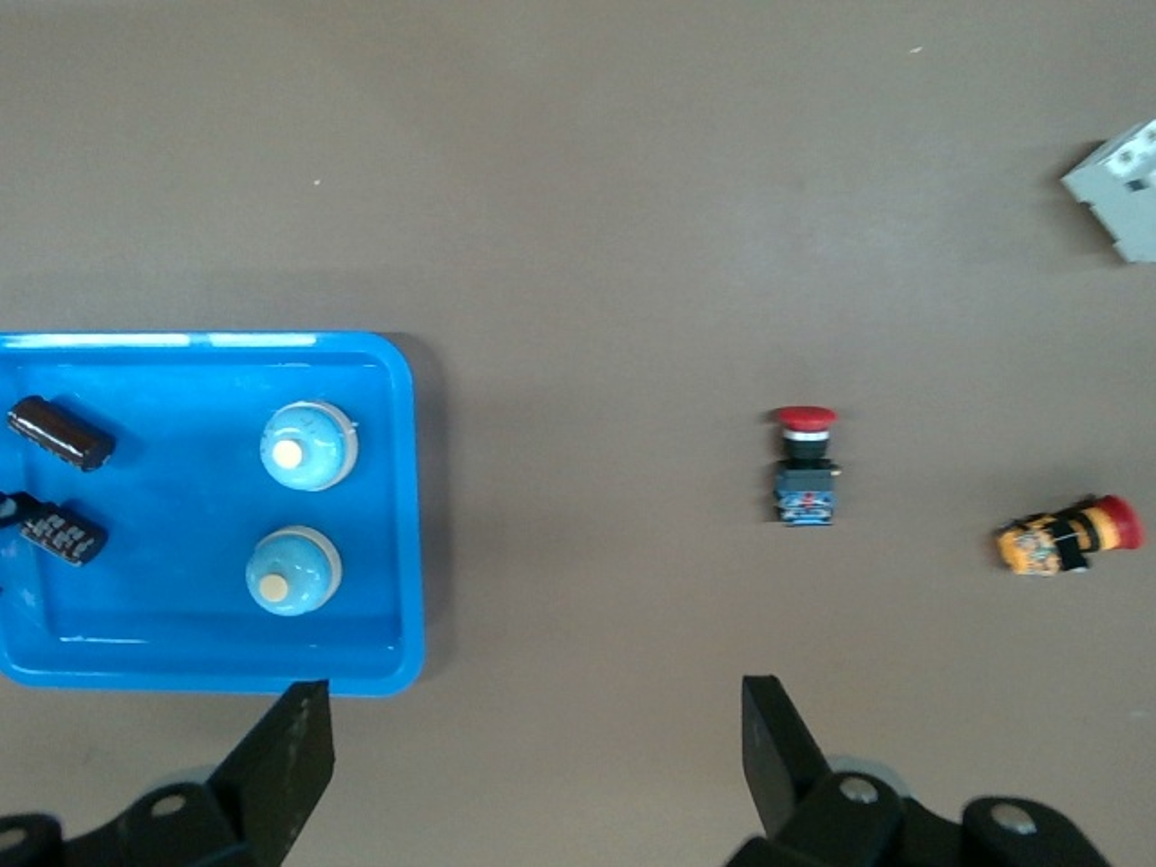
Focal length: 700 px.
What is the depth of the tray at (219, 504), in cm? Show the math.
True span ≈ 26.3 cm
Edges: (213, 333), (213, 692)
Span in pixels = 692 - 333 = 359 px
Distance from the camera = focal length × true span / span in pixels = 700 × 26.3 / 359 = 51.3 cm
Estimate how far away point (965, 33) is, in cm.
44.0
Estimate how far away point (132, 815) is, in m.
0.102
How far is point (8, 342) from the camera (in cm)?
47.5
